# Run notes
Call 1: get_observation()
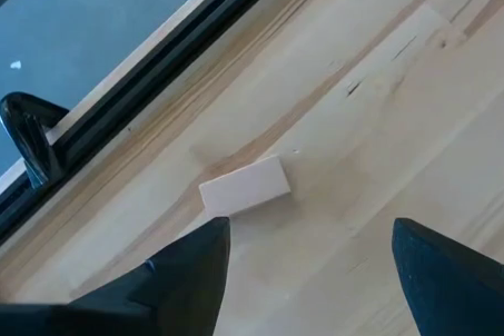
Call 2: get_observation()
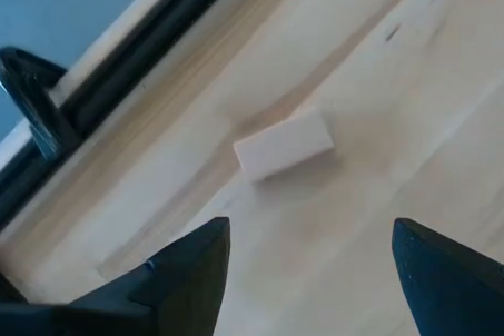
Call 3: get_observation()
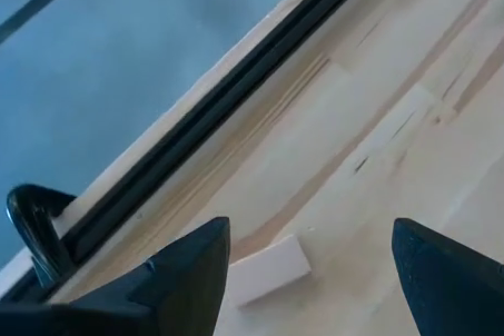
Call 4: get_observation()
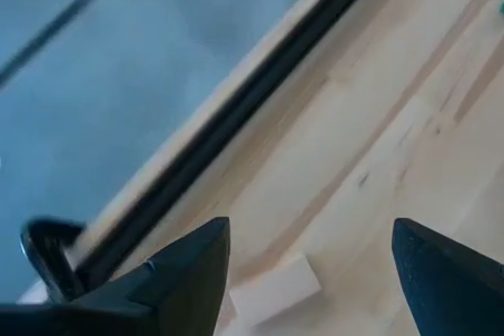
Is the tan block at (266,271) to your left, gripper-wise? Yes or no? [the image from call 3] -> Yes
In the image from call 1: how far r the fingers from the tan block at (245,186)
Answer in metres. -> Approximately 0.149 m
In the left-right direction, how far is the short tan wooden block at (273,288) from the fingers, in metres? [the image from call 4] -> Left 0.018 m
